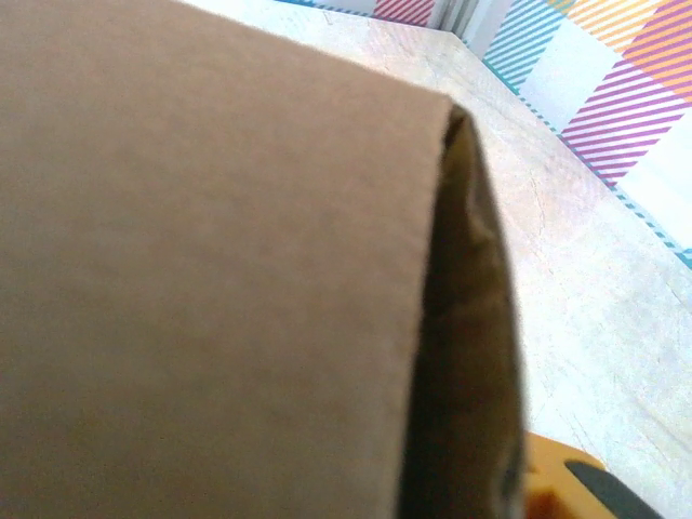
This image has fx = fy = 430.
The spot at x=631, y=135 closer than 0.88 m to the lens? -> yes
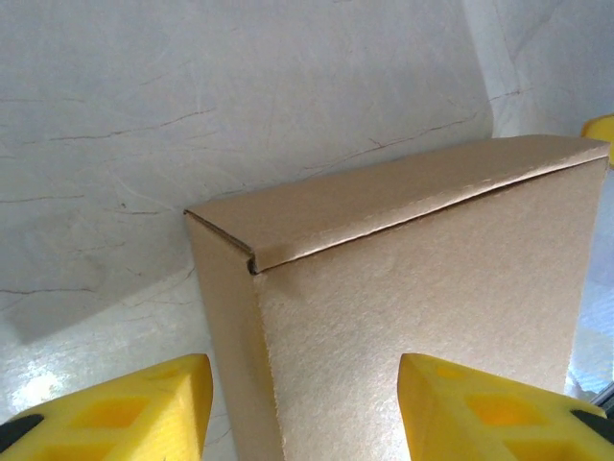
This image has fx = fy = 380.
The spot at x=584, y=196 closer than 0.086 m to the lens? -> no
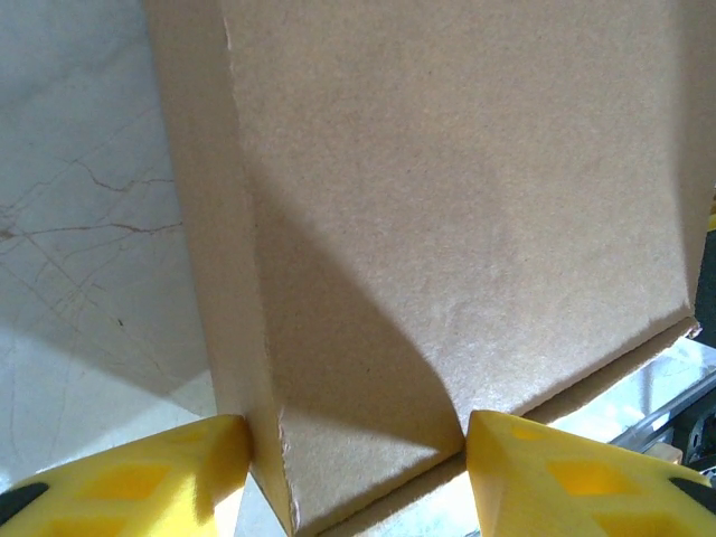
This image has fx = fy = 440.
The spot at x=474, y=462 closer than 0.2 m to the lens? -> yes
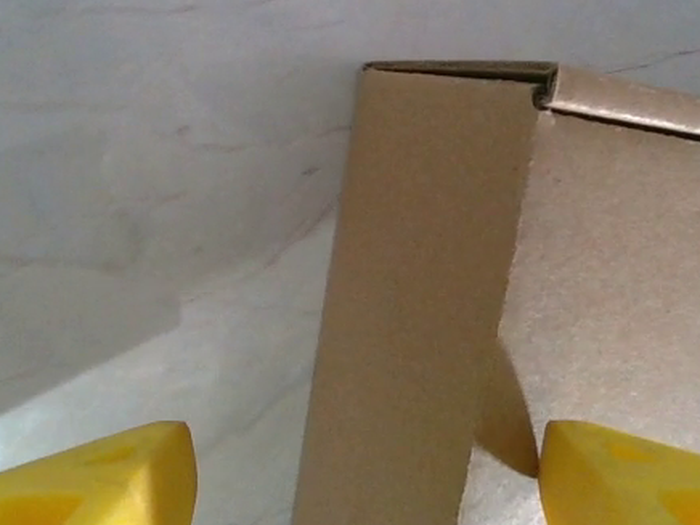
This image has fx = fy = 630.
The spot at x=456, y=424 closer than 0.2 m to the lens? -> yes
